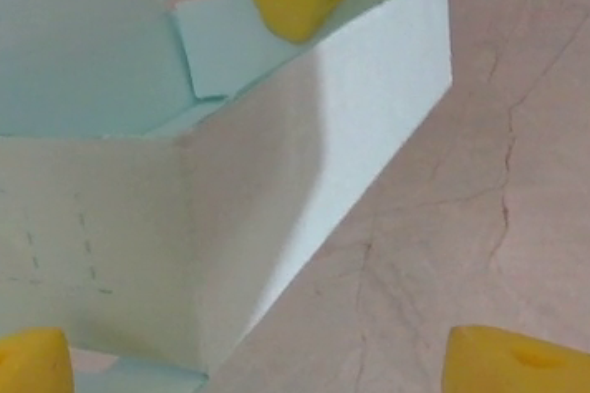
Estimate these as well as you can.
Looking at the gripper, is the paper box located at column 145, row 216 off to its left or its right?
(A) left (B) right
(A) left
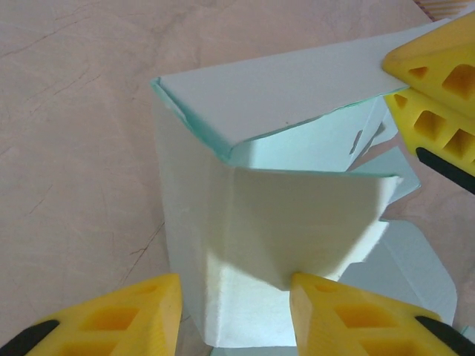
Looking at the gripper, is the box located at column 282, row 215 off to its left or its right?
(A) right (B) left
(A) right
